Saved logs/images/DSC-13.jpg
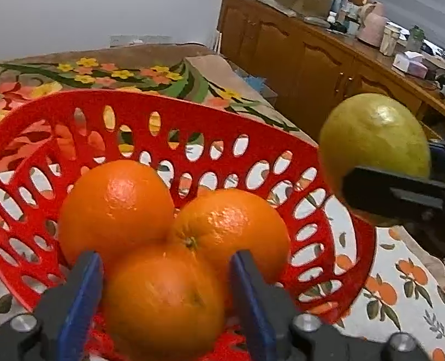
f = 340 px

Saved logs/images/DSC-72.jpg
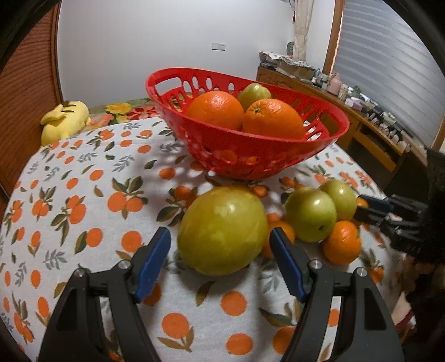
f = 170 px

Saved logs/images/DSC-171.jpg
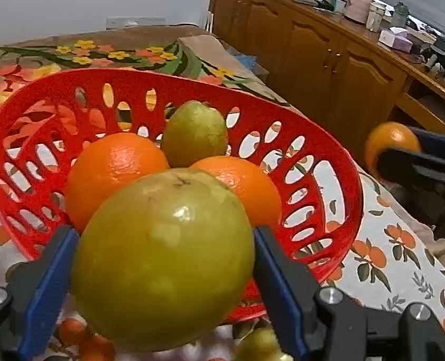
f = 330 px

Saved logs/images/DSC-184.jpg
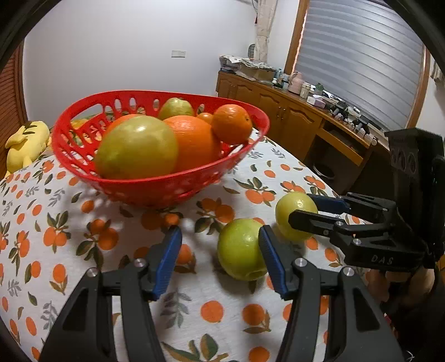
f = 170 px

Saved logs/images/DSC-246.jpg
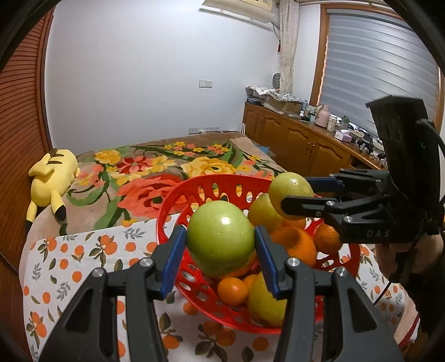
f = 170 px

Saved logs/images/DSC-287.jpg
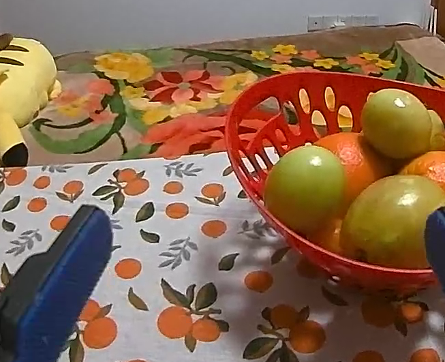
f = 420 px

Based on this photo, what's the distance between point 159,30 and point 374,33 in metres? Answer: My estimate is 1.141 meters.
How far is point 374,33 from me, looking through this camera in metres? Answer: Depth: 1.442 meters.
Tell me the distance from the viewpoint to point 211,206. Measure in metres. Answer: 0.377 meters from the camera.
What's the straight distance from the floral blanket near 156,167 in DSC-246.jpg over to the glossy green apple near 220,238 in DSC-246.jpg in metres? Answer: It's about 0.964 meters.
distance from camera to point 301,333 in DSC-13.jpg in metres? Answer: The camera is 0.077 meters from point 301,333 in DSC-13.jpg.
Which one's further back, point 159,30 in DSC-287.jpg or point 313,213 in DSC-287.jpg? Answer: Point 159,30 in DSC-287.jpg, I'd say.
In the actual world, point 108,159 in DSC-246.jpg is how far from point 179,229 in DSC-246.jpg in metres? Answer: The distance is about 1.143 meters.
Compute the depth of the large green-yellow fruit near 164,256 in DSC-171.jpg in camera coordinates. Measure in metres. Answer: Approximately 0.088 meters.
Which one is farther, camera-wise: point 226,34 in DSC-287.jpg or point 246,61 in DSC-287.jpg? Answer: Point 226,34 in DSC-287.jpg is the farther one.
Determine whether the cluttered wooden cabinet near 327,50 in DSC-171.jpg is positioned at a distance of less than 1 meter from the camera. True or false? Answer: false
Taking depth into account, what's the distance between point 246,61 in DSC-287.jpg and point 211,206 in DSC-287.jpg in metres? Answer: approx 1.031 meters
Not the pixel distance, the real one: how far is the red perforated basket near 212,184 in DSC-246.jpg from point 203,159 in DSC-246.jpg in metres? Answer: About 0.863 meters.
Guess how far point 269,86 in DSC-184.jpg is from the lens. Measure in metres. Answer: Around 1.454 meters.
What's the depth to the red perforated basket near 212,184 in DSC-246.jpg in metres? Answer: 0.261 meters or so.
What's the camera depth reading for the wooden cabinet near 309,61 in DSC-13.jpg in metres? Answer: That's 1.628 meters.
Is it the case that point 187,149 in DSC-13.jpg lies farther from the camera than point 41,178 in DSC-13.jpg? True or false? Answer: true
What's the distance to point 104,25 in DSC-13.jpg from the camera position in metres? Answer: Its depth is about 1.842 meters.
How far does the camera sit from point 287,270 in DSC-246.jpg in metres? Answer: It's about 0.073 meters away.
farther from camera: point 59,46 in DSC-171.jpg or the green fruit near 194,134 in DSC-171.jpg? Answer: point 59,46 in DSC-171.jpg
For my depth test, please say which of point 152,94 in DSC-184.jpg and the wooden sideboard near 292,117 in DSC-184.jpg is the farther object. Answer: That would be the wooden sideboard near 292,117 in DSC-184.jpg.
